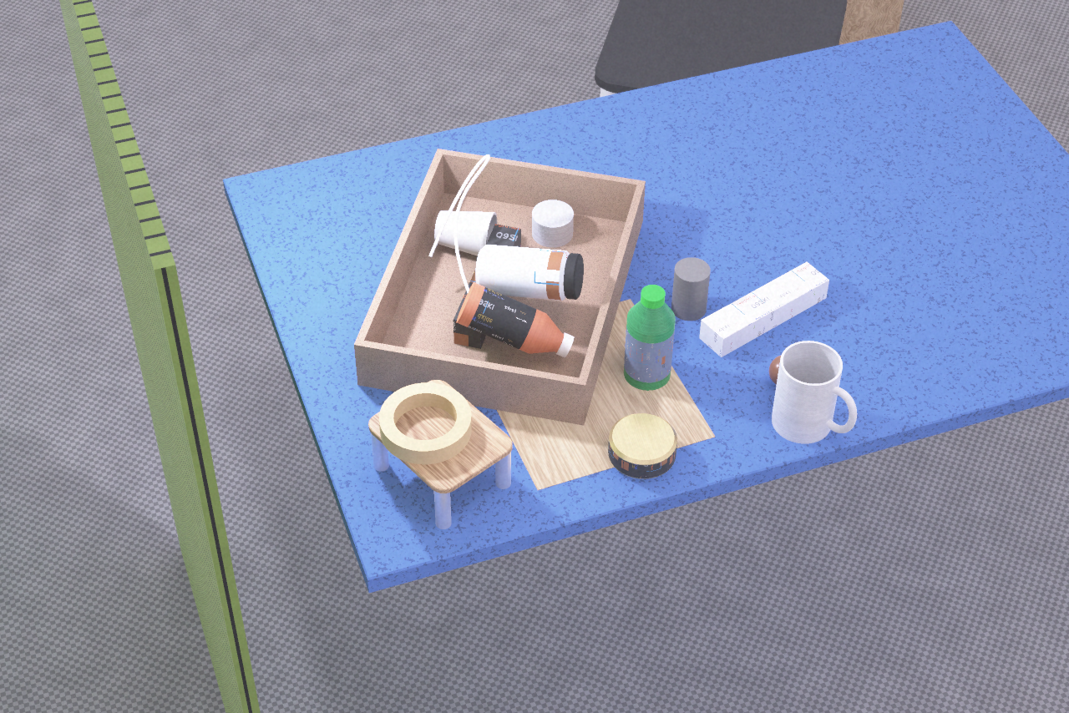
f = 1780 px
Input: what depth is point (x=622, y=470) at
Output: 7.2 feet
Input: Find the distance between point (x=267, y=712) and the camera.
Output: 9.6 feet
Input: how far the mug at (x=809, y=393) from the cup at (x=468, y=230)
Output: 1.8 feet
